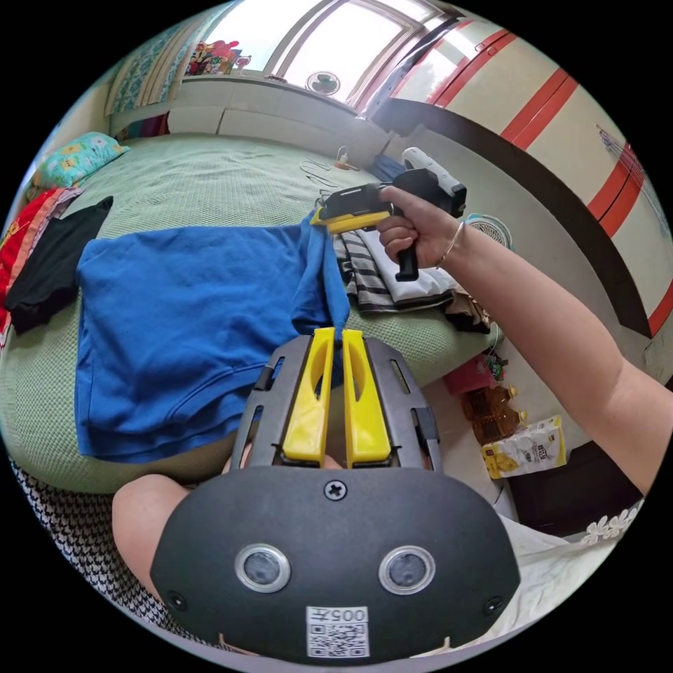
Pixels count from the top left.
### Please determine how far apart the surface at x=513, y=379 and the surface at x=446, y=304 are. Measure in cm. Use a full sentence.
The estimated distance from the surface at x=446, y=304 to the surface at x=513, y=379 is 127.3 centimeters.

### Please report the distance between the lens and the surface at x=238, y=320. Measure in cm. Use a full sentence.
Along the camera's viewing axis, the surface at x=238, y=320 is 27.2 centimeters out.

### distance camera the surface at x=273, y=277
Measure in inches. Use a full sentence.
The surface at x=273, y=277 has a depth from the camera of 14.0 inches.

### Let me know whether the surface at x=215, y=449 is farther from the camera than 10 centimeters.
yes

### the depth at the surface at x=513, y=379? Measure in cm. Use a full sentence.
The surface at x=513, y=379 appears at a camera distance of 116.0 centimeters.

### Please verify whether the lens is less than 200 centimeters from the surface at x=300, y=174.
yes

